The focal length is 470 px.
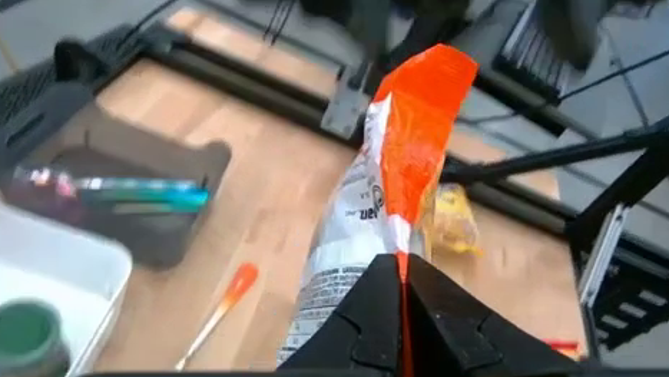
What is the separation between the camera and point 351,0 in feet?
0.467

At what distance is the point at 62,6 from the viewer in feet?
6.817

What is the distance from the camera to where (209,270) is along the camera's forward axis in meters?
0.491

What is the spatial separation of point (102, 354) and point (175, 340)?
60 mm

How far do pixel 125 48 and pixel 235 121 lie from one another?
0.184 m

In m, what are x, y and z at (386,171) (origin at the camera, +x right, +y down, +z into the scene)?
(0.011, -0.004, 0.099)

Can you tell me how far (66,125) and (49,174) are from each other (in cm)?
7.7

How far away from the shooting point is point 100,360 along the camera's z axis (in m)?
0.400

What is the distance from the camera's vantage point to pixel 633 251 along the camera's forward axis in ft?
2.438

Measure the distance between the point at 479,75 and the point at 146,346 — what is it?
74.9cm

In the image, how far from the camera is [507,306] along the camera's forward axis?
0.595m

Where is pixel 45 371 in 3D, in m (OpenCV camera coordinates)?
(-0.187, 0.118, 0.303)

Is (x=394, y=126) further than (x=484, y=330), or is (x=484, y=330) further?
(x=394, y=126)

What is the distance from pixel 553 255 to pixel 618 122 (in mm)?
2847

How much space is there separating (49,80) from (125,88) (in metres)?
0.456

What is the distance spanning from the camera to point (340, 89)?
0.766 metres

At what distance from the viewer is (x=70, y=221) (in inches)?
18.25

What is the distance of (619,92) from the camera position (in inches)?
132.53

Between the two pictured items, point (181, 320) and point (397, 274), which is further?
point (181, 320)

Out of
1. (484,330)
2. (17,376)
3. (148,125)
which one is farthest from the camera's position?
(148,125)

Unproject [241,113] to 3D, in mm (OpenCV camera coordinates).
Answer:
(-134, -108, 677)

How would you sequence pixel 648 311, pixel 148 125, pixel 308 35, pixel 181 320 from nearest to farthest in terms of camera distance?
pixel 181 320 → pixel 148 125 → pixel 648 311 → pixel 308 35

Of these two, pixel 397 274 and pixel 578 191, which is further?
pixel 578 191
